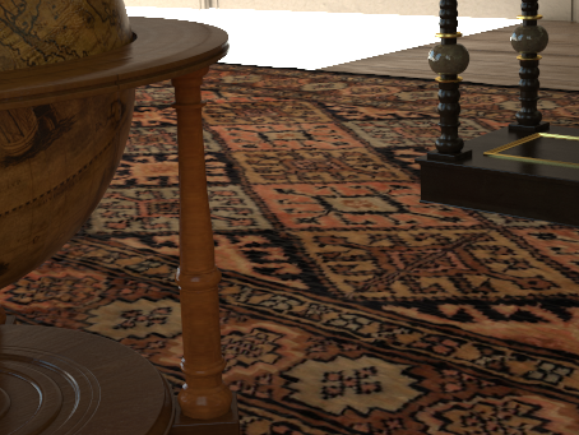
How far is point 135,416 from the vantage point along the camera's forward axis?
2.26 metres

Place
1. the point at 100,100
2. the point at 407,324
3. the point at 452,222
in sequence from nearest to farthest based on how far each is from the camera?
the point at 100,100 → the point at 407,324 → the point at 452,222

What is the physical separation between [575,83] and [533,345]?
4400 millimetres

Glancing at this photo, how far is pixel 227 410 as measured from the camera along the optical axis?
234cm

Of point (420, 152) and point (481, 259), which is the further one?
point (420, 152)

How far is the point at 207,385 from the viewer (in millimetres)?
2317

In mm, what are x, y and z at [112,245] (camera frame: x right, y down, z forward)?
(-646, 103, 4112)

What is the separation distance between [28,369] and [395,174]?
2.75m

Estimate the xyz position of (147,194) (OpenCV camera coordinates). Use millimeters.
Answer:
(-605, -97, 4785)

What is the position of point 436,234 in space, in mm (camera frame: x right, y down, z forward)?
(527, 57, 4118)

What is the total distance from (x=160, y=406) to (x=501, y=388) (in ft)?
3.13

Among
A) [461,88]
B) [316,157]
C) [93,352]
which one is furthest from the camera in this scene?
[461,88]

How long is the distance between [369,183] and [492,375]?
2.00 m

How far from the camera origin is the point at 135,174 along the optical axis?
517 cm

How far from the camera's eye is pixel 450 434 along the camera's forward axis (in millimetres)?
2617

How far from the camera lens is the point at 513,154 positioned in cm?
449

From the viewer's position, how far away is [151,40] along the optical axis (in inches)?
81.9

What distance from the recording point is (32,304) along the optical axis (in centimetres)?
353

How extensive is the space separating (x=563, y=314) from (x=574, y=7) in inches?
300

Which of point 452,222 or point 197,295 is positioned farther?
point 452,222

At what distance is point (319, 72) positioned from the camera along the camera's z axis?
792 cm

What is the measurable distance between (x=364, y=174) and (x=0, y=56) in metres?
3.33

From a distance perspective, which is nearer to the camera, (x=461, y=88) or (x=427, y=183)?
(x=427, y=183)
